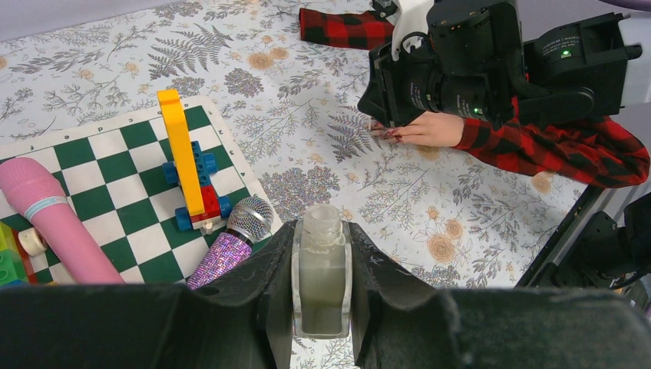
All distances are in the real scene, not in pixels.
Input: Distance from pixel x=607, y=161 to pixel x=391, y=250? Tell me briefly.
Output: Around 17.5 inches, point to point.
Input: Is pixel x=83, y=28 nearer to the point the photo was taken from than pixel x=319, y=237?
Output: no
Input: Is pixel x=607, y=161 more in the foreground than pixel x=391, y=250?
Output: no
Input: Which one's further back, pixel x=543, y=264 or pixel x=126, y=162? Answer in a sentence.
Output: Pixel x=543, y=264 is further.
